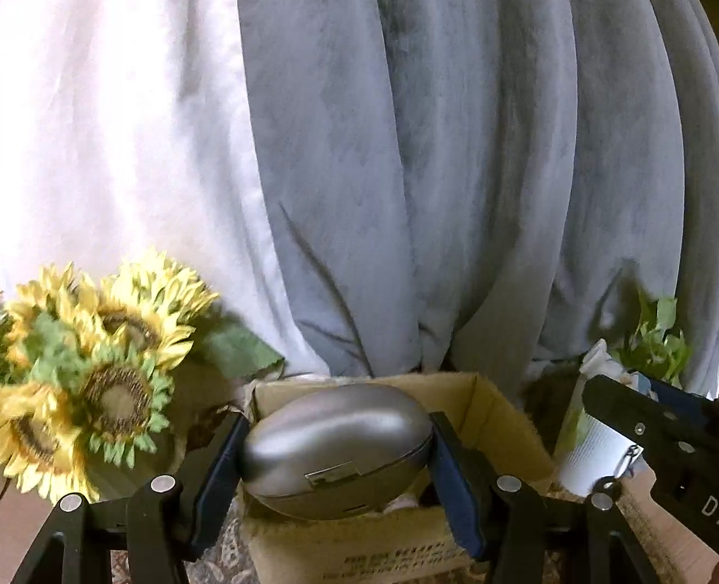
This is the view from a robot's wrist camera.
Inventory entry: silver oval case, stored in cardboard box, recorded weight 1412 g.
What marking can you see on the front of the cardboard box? There is dark printed lettering on the front of the box.
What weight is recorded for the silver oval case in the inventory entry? 1412 g
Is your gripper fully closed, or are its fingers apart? Its fingers are apart, closed only as far as the silver object held between them.
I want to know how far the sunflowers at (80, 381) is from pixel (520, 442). A straight line from the sunflowers at (80, 381) to pixel (520, 442) would be 33.7 cm long.
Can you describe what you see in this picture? Your gripper holds a shiny silver oval case over an open cardboard box, with sunflowers on the left, a leafy plant on the right and grey and white curtains behind.
